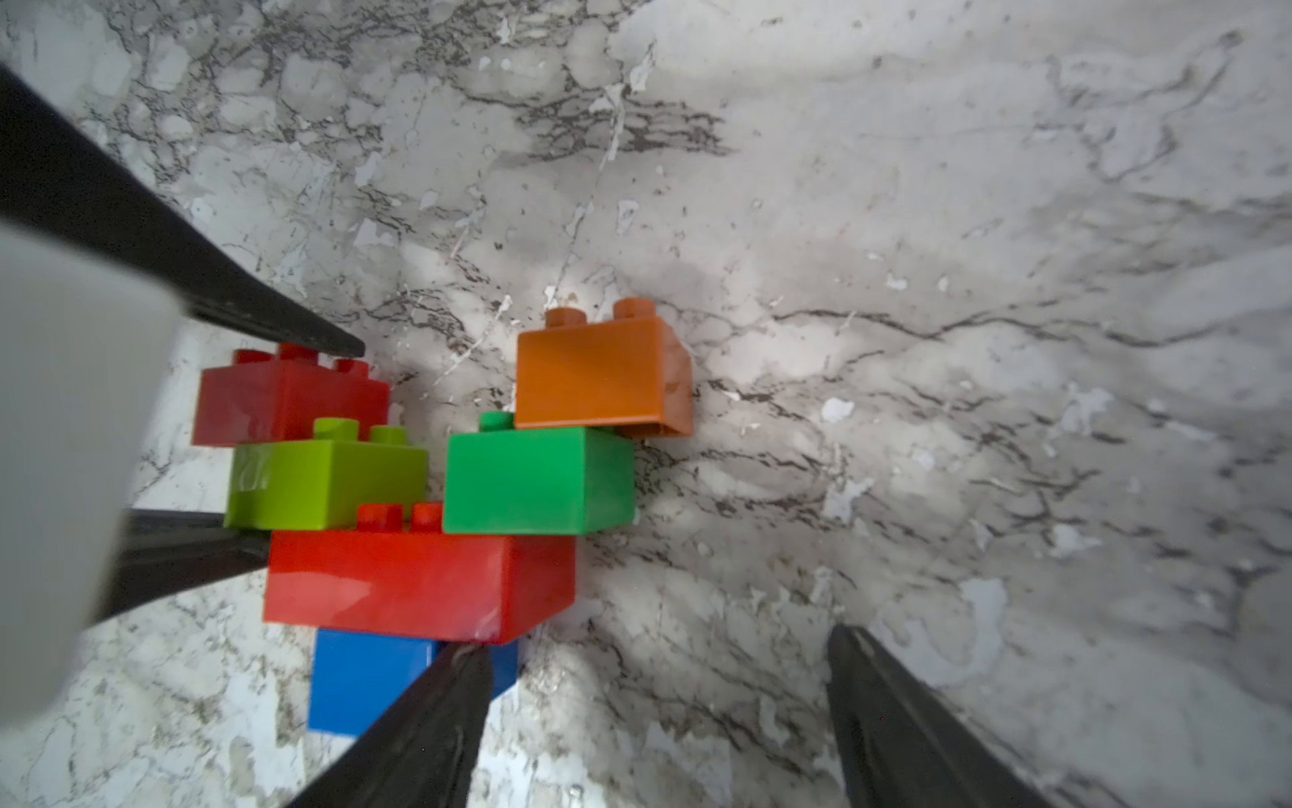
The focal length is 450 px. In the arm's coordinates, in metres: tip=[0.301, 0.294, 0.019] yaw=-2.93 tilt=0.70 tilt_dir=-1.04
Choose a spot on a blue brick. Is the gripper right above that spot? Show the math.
Blue brick: at (364, 679)
Where the gripper would land: (667, 639)
Gap right in the picture ≈ -0.060 m
Gap up in the picture ≈ -0.004 m
Picture right, in the arm's axes = (cos(yaw), sin(yaw)) = (cos(-2.93), sin(-2.93)) = (-0.978, -0.210)
Picture up, in the arm's axes = (-sin(yaw), cos(yaw)) = (0.210, -0.978)
Move = gap right × picture right + gap up × picture up = -0.060 × (-0.978, -0.210) + (-0.004) × (0.210, -0.978) = (0.058, 0.017) m
Target = tip + move = (0.301, 0.294) + (0.058, 0.017) = (0.359, 0.311) m
Distance to move = √(0.058² + 0.017²) = 0.060 m
Lined up (within 0.02 m)? 0.060 ≥ 0.02, so no
